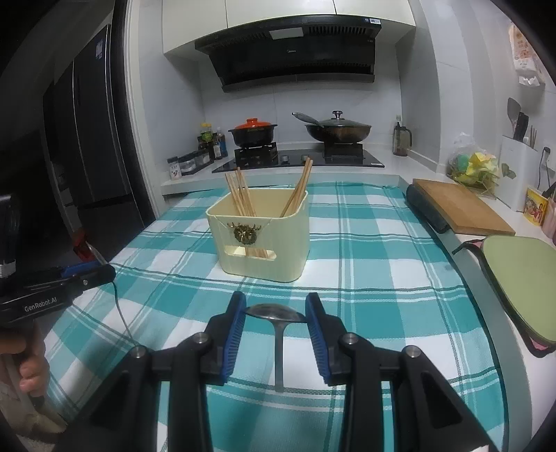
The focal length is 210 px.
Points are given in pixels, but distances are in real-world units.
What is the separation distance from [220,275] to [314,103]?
114.8 cm

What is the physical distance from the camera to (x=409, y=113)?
33.27 inches

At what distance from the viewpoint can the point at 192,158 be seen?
3.209 feet

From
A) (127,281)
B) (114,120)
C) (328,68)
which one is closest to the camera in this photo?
(127,281)

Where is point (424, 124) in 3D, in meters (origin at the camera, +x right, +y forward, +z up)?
(0.711, 0.719, 0.549)

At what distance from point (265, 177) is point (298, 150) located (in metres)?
0.481

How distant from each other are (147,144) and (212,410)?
0.991 meters

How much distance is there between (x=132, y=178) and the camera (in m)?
0.816

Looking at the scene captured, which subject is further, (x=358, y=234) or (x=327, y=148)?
(x=327, y=148)

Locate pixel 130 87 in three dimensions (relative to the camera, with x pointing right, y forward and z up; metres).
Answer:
(-0.620, 0.576, 0.659)

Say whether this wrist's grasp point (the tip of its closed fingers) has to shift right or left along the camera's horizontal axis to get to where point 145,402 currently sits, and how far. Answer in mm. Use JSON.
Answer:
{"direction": "left", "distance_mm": 42}

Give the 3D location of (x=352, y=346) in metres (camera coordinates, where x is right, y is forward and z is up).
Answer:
(0.029, 0.069, -0.040)

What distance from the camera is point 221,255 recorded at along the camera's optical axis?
0.383m

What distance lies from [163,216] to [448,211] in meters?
0.857

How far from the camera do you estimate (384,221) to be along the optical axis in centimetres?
49.6

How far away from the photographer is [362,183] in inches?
28.03

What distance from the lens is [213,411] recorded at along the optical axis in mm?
183

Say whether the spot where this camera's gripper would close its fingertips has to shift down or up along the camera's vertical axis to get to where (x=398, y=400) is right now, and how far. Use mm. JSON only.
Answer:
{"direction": "down", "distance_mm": 19}

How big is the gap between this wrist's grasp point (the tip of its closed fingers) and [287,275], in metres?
0.230

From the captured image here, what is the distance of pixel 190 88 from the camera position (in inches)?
38.88

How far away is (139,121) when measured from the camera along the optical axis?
2.257 feet

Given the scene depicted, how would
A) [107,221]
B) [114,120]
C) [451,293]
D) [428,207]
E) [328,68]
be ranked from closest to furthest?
[451,293] → [428,207] → [114,120] → [328,68] → [107,221]

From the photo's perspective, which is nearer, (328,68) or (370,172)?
(370,172)

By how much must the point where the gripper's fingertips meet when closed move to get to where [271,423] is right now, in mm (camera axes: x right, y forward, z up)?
(-4, 41, -164)

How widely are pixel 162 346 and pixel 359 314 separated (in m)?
0.303

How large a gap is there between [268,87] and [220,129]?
1.321 ft

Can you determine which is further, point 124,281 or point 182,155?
point 182,155
